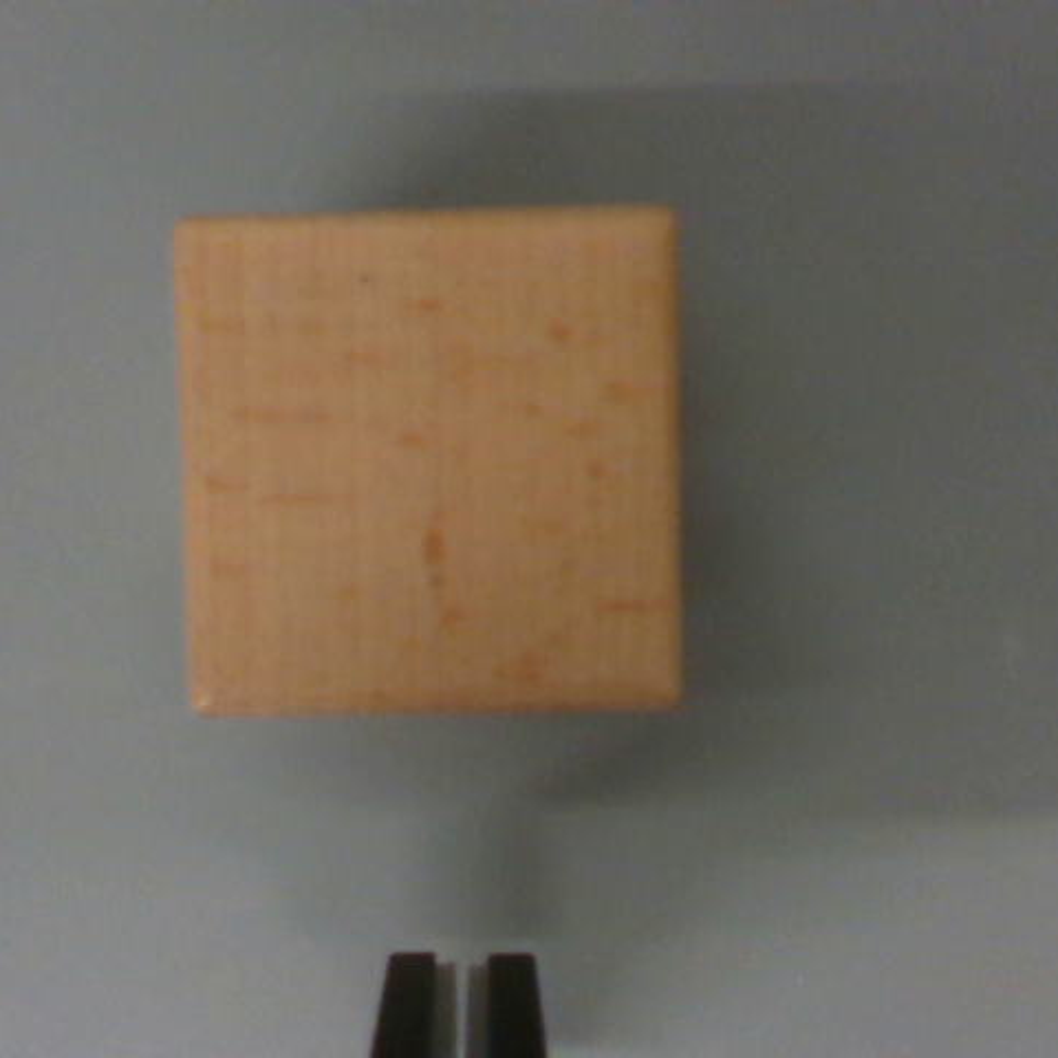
How wide must the gripper open to fit around the small wooden cube?
[A] 7.6 cm [B] 4.3 cm [C] 13.3 cm
=> [B]
